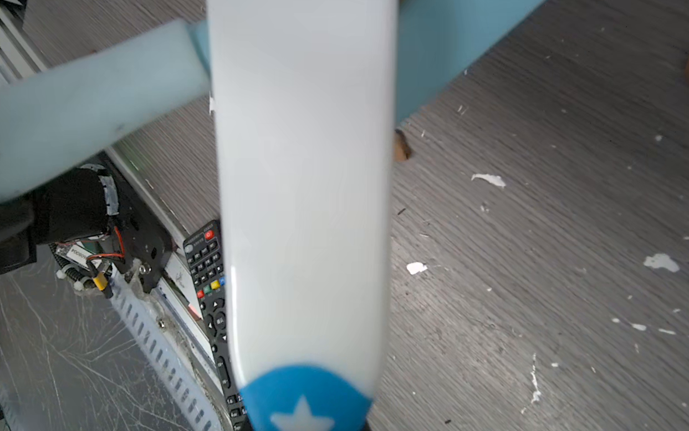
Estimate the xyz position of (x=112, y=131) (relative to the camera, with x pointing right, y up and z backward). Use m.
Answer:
(-0.057, 0.019, -0.086)

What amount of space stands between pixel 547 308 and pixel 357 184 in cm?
16.4

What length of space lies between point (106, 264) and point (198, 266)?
0.140 meters

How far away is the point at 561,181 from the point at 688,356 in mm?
82

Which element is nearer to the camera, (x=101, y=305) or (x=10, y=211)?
(x=10, y=211)

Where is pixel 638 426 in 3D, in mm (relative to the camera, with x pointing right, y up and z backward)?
(130, -88, -182)

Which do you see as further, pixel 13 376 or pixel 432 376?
pixel 13 376

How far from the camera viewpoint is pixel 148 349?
1.119 feet

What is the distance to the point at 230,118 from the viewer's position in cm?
6.7

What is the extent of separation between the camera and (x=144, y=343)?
1.128ft

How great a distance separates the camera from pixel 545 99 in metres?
0.183

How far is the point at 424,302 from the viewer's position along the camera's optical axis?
0.221m

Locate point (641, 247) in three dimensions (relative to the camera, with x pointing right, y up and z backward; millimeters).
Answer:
(127, -12, -174)

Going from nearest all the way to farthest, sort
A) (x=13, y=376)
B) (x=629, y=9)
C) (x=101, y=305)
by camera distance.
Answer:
(x=629, y=9) → (x=101, y=305) → (x=13, y=376)

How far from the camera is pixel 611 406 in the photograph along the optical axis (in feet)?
0.609

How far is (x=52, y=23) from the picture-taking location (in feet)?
1.241

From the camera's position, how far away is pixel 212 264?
0.280 m

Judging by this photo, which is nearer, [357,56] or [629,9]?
[357,56]

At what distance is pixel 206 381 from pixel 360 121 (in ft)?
1.018

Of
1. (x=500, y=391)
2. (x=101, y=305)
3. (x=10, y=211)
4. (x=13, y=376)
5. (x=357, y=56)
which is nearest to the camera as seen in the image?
(x=357, y=56)

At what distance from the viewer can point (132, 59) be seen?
0.264 ft

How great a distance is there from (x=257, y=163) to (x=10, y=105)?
0.064 m
